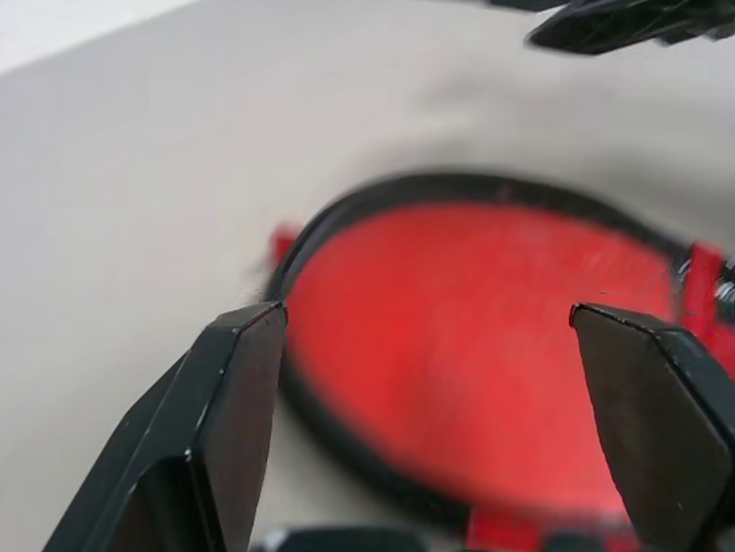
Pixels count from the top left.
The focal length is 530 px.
Roughly how far is point x=227, y=379 from point x=651, y=379 in the actual scene in cm? Answer: approx. 5.9 cm
Roughly how far is point x=691, y=17 from point x=254, y=448 in the actual scene in cm? Answer: approx. 21.9 cm
Roughly how far is point x=703, y=7 from point x=414, y=371 in the actual scene in cm? Answer: approx. 17.4 cm
Point x=414, y=371 — depth in cm? Answer: approx. 19.2 cm
So how far away from us is point x=227, y=379 in this picture in cm? Answer: approx. 6.9 cm
How far into the scene is point x=161, y=466, counting from the camera in cm? Answer: approx. 5.9 cm
Which of point x=691, y=17 or point x=651, y=379 is the shorter distance from the camera? Answer: point x=651, y=379
What's the depth of point x=703, y=7 in this frame in cm? Answer: approx. 18.9 cm
